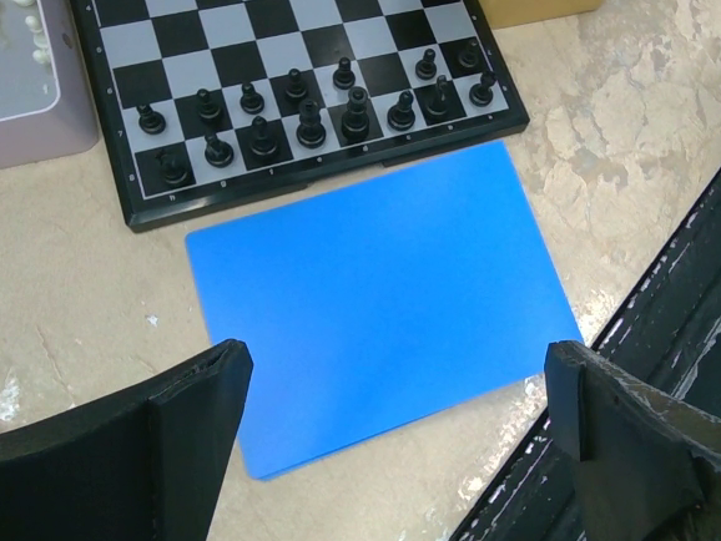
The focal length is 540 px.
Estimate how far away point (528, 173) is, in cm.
39.9
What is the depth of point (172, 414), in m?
0.10
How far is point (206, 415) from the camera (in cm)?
11.6
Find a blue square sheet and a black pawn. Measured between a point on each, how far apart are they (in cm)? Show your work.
Blue square sheet: at (386, 291), depth ≈ 34.9 cm
Black pawn: at (150, 120), depth ≈ 33.5 cm
Difference across the image ≈ 18.3 cm
Depth difference = 34.9 - 33.5 = 1.4 cm
Total distance = √(difference across the image² + depth difference²) = √(18.3² + 1.4²) = 18.4 cm
